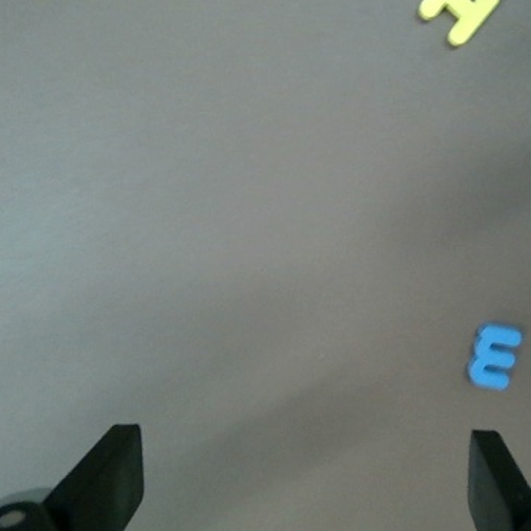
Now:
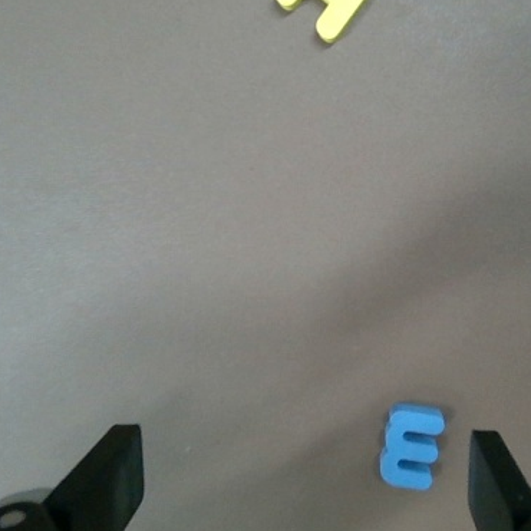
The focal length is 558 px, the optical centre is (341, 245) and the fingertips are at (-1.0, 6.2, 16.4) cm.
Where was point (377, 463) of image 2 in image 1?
[467, 368]
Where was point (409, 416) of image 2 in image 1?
[495, 332]
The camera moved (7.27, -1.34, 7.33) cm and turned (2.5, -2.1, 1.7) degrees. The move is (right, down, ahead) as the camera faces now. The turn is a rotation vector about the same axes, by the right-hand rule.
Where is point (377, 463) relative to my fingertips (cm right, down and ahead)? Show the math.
Same point in image 1: (467, 368)
Lens distortion: small
With the camera's turn undone = (467, 368) rotated by (-2.5, 2.1, -1.7) degrees = (494, 391)
Shift in x = 494 − 377 = 117 px
Pixels from centre = 494 − 341 = 153 px
Depth = (focal length × move right − pixels from centre × move ahead) ÷ shift = (558 × 7.27 − 153 × 7.33) ÷ 117 = (4056.66 − 1121.49) ÷ 117 = 2935.17 ÷ 117 = 25.1 cm
Right of the camera = (x − centre x) × depth ÷ focal length = (377 − 341) × 25.1 ÷ 558 = 1.6 cm
Down from the camera = (y − centre y) × depth ÷ focal length = (463 − 245) × 25.1 ÷ 558 = 9.8 cm
From the fingertips = (right, down, depth) − fingertips = (1.6, 9.8, 25.1) − (-1.0, 6.2, 16.4) = (2.6, 3.6, 8.7) cm
Would closing now pinch that exact spot? no
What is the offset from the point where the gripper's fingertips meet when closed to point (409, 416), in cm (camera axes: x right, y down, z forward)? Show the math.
Same point in image 1: (495, 332)
Lens distortion: small
With the camera's turn undone = (495, 332) rotated by (-2.5, 2.1, -1.7) degrees = (521, 353)
Shift in x = 521 − 409 = 112 px
Pixels from centre = 521 − 341 = 180 px
Depth = (focal length × move right − pixels from centre × move ahead) ÷ shift = (558 × 7.27 − 180 × 7.33) ÷ 112 = (4056.66 − 1319.4) ÷ 112 = 2737.26 ÷ 112 = 24.4 cm
Right of the camera = (x − centre x) × depth ÷ focal length = (409 − 341) × 24.4 ÷ 558 = 3.0 cm
Down from the camera = (y − centre y) × depth ÷ focal length = (416 − 245) × 24.4 ÷ 558 = 7.5 cm
From the fingertips = (right, down, depth) − fingertips = (3.0, 7.5, 24.4) − (-1.0, 6.2, 16.4) = (4.0, 1.3, 8.0) cm
Would closing now pinch that exact spot? no
